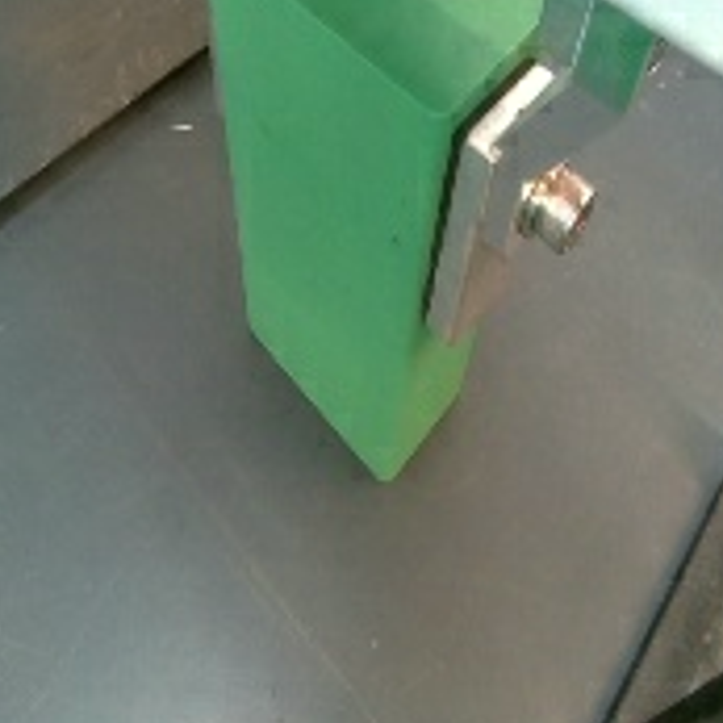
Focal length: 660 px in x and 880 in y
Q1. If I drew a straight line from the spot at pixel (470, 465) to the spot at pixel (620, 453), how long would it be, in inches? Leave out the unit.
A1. 1.7

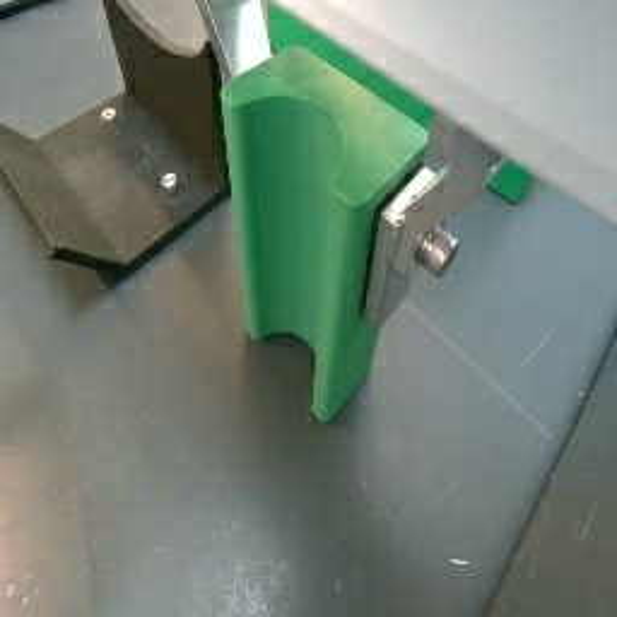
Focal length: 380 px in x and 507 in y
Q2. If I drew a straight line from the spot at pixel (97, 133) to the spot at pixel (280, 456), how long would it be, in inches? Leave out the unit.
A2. 8.4

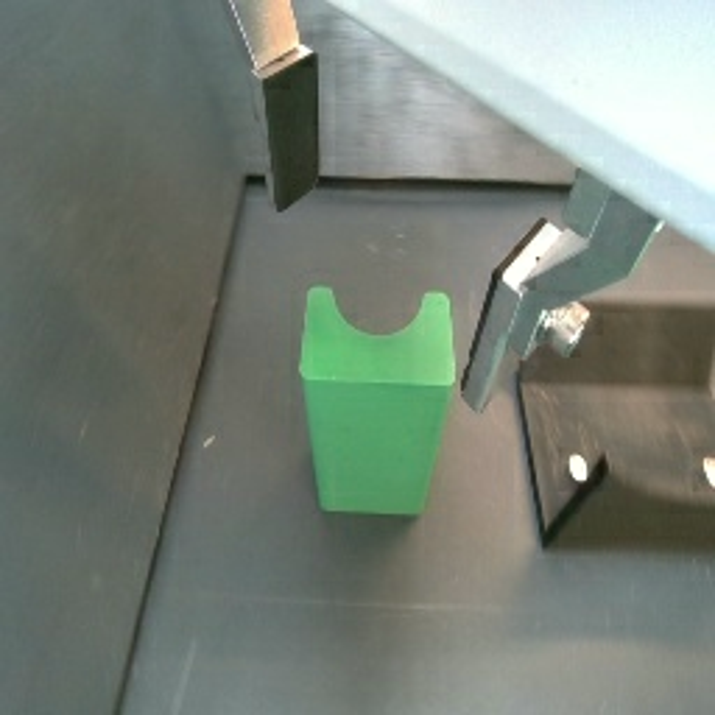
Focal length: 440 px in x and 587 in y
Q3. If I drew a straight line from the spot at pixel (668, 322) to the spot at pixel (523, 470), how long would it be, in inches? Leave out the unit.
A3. 4.5

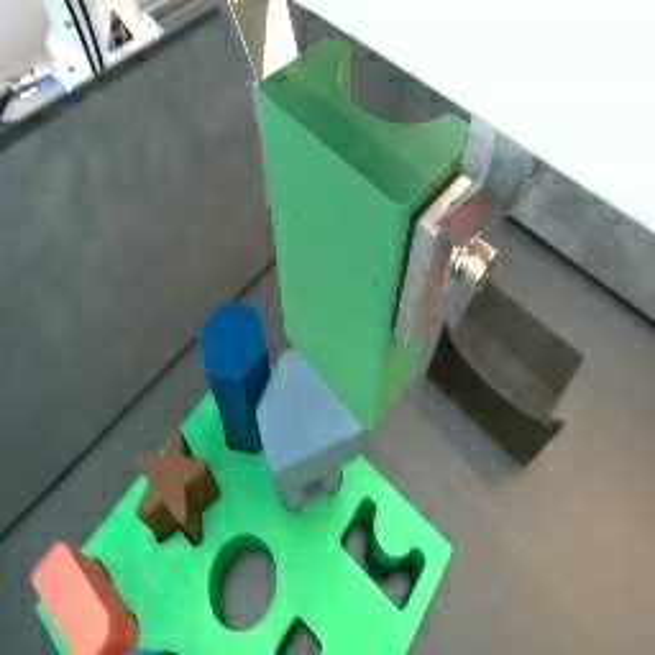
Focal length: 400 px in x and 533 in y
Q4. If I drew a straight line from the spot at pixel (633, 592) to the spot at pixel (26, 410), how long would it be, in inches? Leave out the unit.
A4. 22.1

